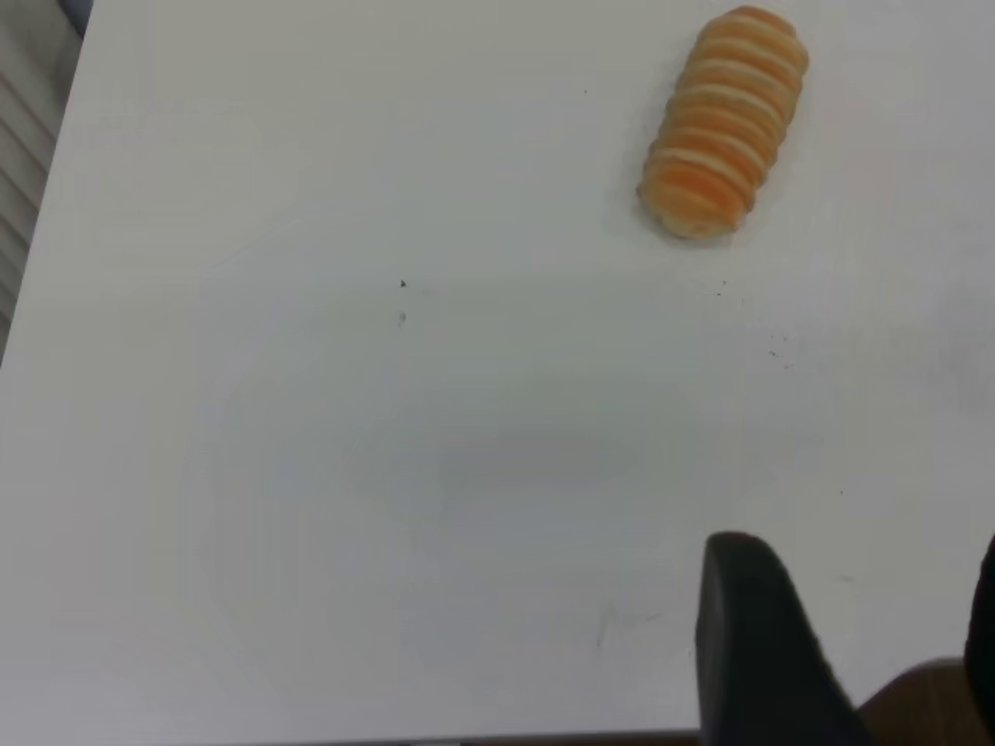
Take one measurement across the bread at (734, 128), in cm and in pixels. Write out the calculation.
Physical size ≈ 6.2 cm
Edge pixels: (671, 101), (778, 147)
Apparent size = √((778 − 671)² + (147 − 101)²) = 116 px
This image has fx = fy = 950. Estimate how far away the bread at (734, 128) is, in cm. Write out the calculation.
Distance = focal length × physical size / apparent size = 950 × 6.2 / 116 = 50.8 cm
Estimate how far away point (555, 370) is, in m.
0.48
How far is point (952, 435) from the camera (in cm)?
44.6
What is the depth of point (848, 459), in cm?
44.4
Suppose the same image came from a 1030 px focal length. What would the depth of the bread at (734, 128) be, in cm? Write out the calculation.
Distance = focal length × physical size / apparent size = 1030 × 6.2 / 116 = 55.1 cm
